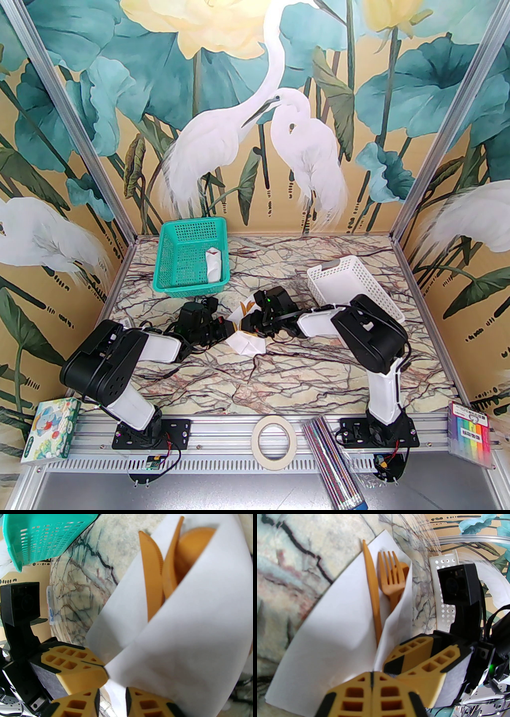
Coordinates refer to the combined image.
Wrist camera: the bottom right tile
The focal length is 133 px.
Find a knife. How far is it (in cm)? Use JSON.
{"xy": [373, 593], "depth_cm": 11.4}
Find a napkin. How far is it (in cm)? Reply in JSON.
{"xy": [339, 624], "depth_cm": 9.1}
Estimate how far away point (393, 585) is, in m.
0.126
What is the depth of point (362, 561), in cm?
10.9
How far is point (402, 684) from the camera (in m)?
0.068
